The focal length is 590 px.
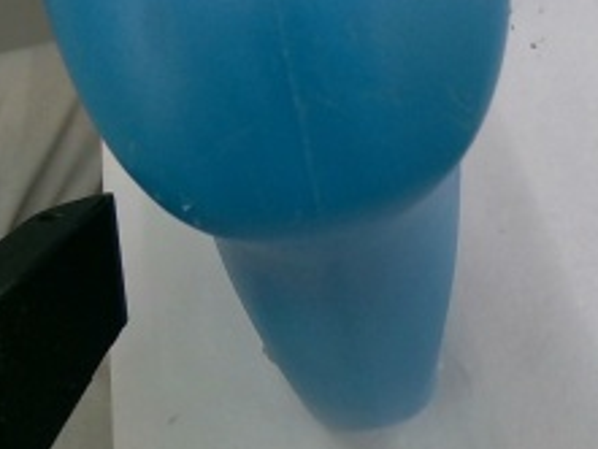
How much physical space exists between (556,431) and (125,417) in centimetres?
13.5

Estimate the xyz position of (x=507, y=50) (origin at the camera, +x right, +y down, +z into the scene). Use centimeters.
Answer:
(8.9, -7.4, 24.2)

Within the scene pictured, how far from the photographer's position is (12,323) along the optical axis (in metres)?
0.071

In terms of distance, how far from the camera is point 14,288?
7.2 cm

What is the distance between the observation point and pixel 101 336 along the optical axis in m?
0.093

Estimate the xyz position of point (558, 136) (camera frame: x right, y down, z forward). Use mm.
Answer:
(100, -34, 220)

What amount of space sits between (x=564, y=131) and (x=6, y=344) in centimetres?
20.9

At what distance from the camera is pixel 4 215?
0.449 meters

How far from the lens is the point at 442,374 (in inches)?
7.42

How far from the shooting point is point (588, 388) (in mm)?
179

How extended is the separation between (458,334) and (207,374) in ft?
0.277

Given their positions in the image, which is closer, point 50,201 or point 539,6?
point 539,6

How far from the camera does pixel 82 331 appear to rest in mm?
87

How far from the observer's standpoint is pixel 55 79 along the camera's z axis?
1.484 ft

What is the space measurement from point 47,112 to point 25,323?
0.416 metres

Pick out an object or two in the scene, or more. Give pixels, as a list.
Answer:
- bottle [282, 52]

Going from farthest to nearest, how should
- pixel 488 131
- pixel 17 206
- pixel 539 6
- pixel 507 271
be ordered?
pixel 17 206
pixel 539 6
pixel 488 131
pixel 507 271

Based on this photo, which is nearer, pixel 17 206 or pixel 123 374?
pixel 123 374
